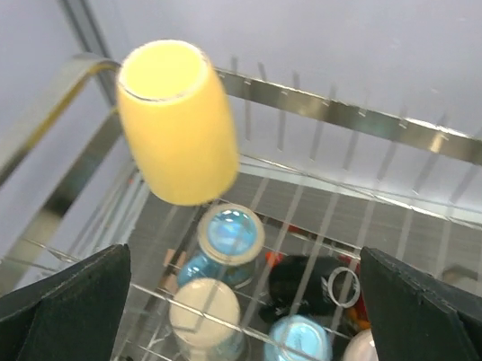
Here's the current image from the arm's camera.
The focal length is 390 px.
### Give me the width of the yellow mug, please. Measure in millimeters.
73

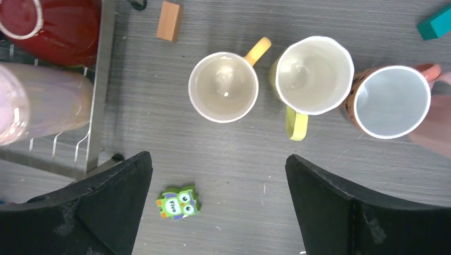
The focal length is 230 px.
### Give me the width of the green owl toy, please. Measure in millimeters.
70

